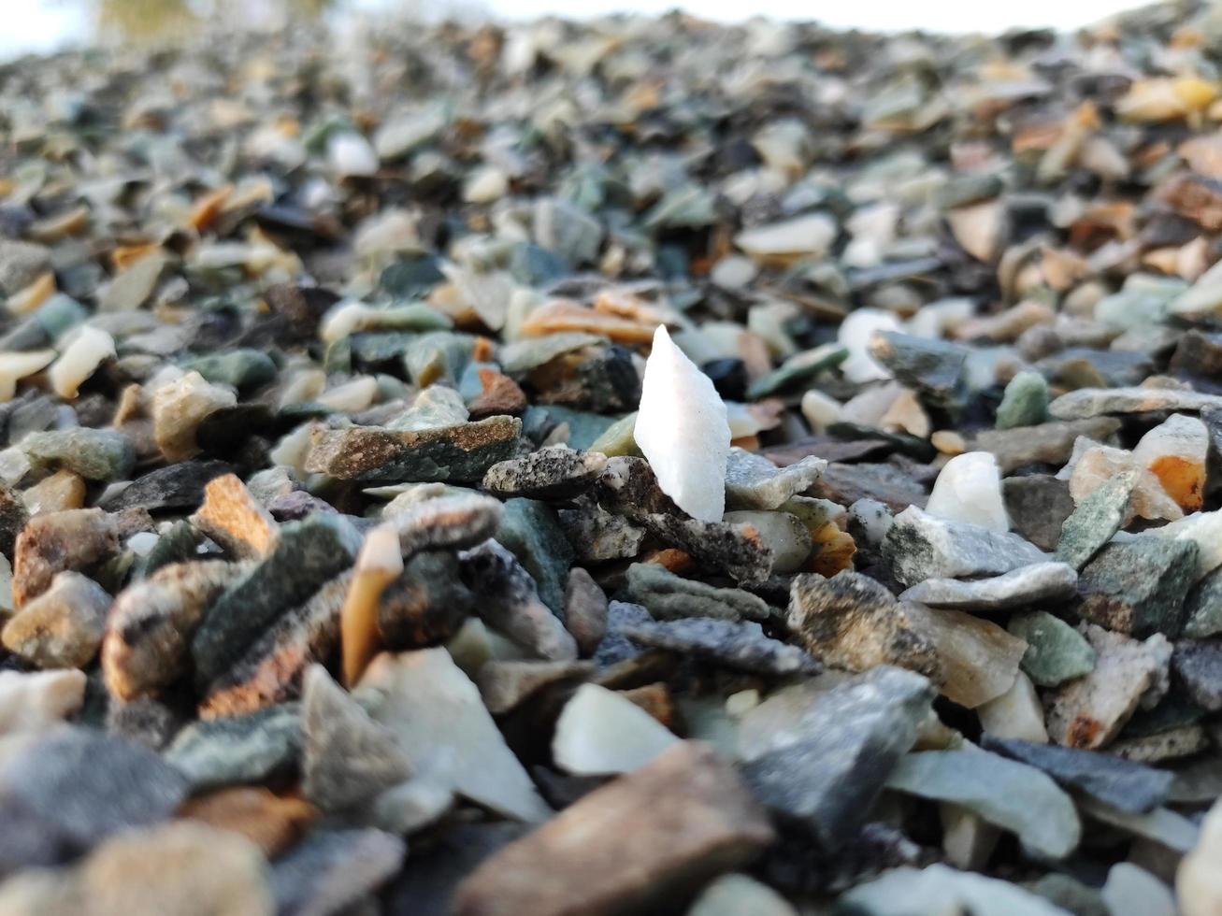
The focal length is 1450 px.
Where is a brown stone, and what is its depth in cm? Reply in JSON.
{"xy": [253, 816], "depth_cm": 10.2}
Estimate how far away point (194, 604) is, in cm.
11.6
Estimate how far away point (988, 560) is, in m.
0.135
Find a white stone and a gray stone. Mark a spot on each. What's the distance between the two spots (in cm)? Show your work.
White stone: pixel (683, 430), depth: about 13.4 cm
Gray stone: pixel (413, 450), depth: about 14.3 cm
Offset across the image: about 2.6 cm
Depth offset = 14.3 - 13.4 = 0.9 cm
Total distance = sqrt(offset across the image^2 + depth offset^2) = sqrt(2.6^2 + 0.9^2) = 2.8 cm
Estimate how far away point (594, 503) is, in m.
0.139
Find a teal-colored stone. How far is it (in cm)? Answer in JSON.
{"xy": [538, 548], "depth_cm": 13.2}
